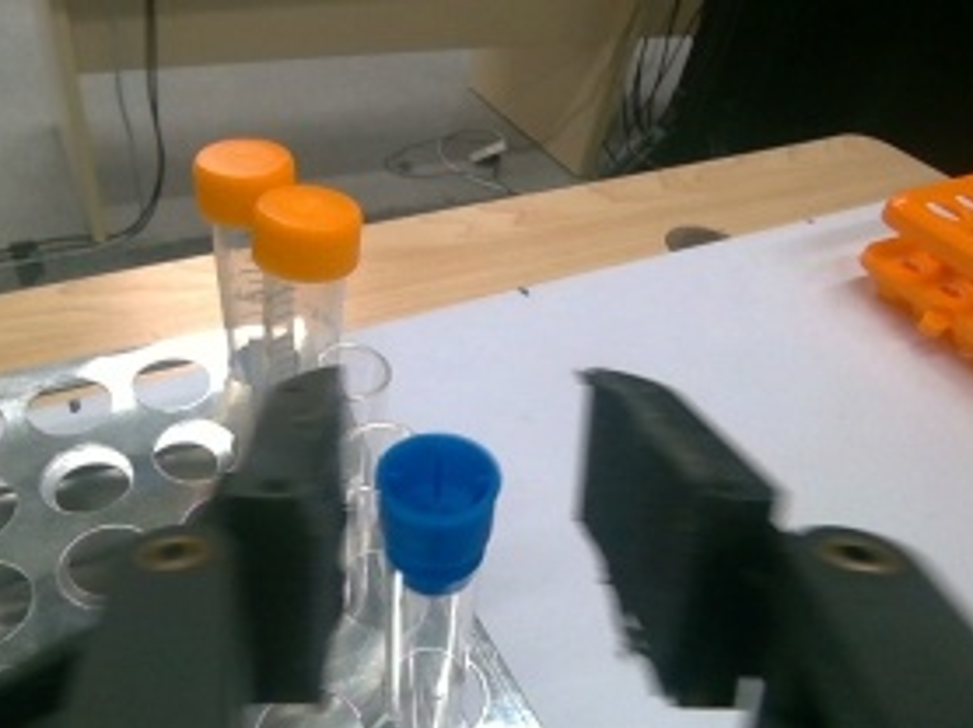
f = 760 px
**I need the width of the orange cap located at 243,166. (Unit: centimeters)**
2.0 centimetres

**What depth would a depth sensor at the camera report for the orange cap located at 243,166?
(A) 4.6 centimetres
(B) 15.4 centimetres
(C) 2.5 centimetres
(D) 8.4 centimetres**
B

